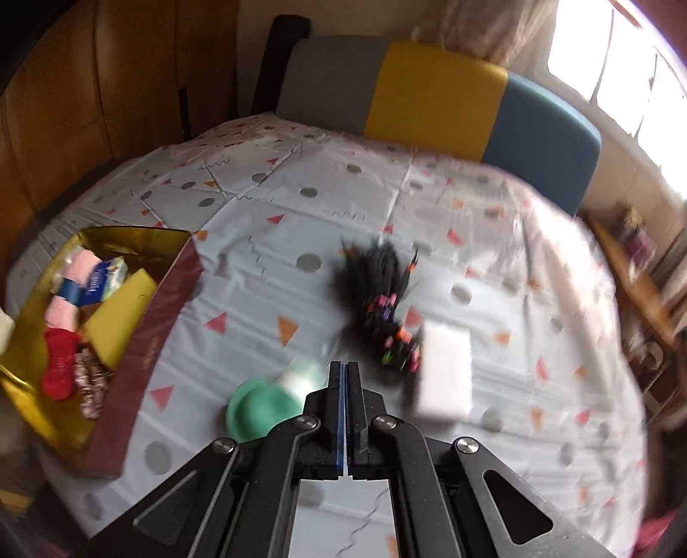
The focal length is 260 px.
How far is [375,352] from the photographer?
0.257 meters

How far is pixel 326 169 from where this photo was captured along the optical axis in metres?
0.473

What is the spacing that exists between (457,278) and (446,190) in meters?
0.275

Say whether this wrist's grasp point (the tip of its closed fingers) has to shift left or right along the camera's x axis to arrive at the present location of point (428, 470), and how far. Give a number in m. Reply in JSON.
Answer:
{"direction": "right", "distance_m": 0.021}

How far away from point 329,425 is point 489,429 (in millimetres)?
241

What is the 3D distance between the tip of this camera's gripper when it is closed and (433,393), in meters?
0.139

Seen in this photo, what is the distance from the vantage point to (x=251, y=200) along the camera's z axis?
0.395 meters

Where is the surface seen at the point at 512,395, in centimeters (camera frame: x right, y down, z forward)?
(20.4, 11.4, 25.1)

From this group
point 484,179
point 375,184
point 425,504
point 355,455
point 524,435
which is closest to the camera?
point 425,504

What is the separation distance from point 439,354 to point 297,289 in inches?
6.78

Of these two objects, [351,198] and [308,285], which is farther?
[351,198]

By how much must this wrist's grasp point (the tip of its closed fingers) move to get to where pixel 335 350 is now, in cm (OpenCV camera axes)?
(-0.8, 1.6, 13.4)

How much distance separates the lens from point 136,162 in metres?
0.505

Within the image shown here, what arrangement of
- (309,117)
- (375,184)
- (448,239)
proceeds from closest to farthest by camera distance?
1. (448,239)
2. (375,184)
3. (309,117)

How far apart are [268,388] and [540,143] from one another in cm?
89.8

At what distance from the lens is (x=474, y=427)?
0.746ft

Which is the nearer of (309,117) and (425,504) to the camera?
(425,504)

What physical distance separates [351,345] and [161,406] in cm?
20.4

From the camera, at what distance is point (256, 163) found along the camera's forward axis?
470mm

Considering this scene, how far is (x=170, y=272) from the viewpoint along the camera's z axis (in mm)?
223

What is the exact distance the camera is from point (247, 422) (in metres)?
0.185

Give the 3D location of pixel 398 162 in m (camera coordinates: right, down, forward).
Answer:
(0.144, -0.345, 0.593)

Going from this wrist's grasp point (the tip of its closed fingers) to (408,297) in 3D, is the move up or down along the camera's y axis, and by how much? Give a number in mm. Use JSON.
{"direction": "up", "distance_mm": 39}

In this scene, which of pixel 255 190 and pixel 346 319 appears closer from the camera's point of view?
pixel 346 319

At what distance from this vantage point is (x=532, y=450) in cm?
20.9

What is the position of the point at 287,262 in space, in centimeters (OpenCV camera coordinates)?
(-6.7, -4.6, 32.3)

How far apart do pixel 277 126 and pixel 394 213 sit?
48.3 cm
